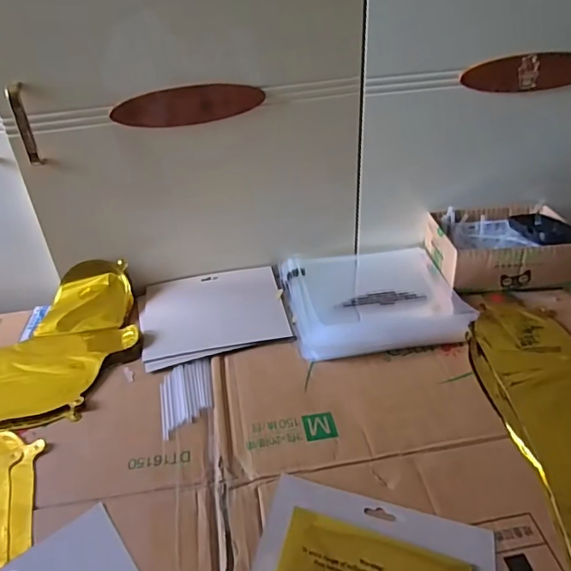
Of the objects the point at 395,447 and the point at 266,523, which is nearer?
the point at 266,523

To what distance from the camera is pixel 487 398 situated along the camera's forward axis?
580 mm

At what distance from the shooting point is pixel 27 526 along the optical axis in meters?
0.48

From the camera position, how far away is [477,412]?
566mm

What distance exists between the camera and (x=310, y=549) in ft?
1.47

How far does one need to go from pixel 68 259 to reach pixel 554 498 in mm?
655

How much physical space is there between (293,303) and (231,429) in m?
0.21

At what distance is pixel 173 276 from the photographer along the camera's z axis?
0.77m

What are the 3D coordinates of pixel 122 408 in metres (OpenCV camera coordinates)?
(-0.191, 0.142, 0.585)

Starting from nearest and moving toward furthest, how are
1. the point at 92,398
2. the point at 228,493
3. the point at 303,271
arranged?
the point at 228,493 < the point at 92,398 < the point at 303,271

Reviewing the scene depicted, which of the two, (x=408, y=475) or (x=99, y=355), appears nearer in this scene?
(x=408, y=475)

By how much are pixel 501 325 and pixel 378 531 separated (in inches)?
13.20

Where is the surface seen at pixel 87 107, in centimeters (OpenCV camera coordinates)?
(-26.3, -23.7, 63.5)

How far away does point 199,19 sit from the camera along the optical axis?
678mm

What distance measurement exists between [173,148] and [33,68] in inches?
7.79

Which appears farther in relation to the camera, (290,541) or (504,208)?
(504,208)

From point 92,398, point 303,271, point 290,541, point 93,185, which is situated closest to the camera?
point 290,541

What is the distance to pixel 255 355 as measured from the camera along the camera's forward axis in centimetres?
64.8

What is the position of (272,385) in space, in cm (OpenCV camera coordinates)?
(-1.7, 11.8, 60.8)

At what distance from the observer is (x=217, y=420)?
22.52 inches

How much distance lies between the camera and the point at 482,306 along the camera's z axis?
28.10 inches

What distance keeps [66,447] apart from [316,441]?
271 millimetres

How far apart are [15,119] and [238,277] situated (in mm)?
373
